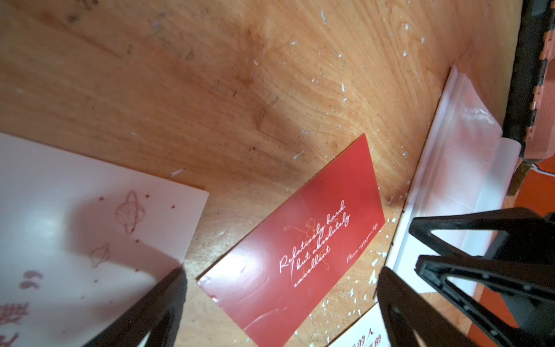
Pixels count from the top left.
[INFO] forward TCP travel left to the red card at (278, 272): 0.02 meters
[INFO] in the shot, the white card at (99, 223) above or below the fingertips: above
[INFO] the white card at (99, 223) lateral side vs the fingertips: left
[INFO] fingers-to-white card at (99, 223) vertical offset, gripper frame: up by 0.04 meters
